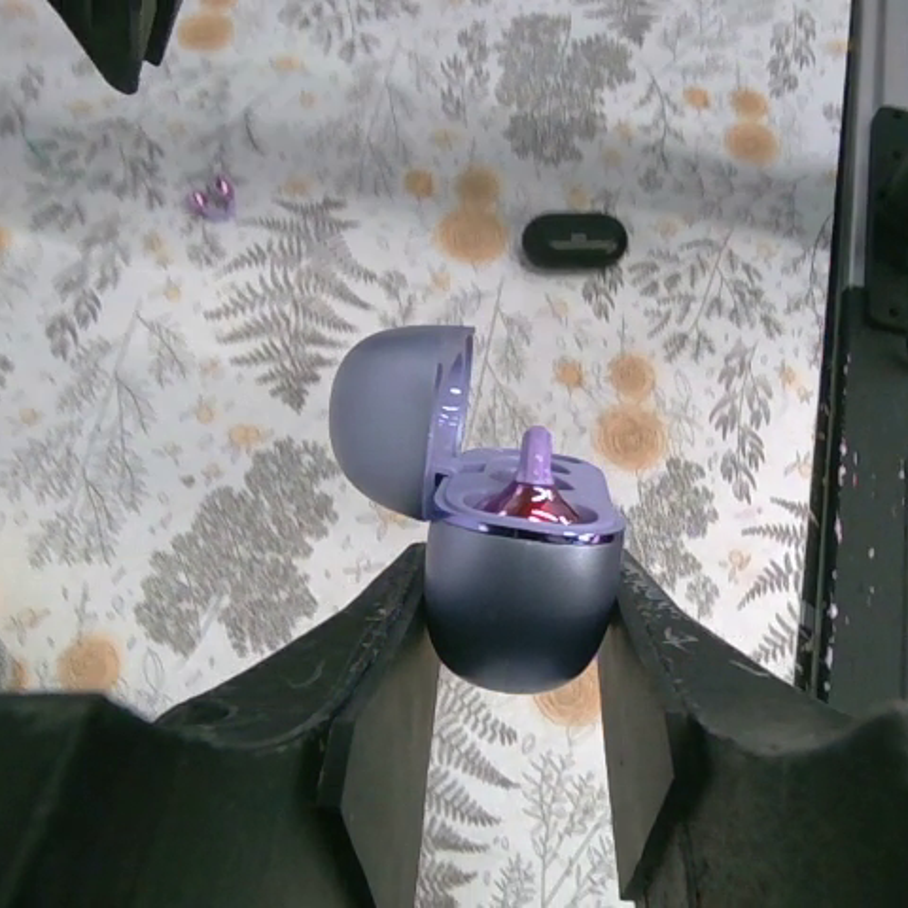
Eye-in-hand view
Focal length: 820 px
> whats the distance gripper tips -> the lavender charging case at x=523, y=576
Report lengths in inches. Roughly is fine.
2 in from the fingertips.
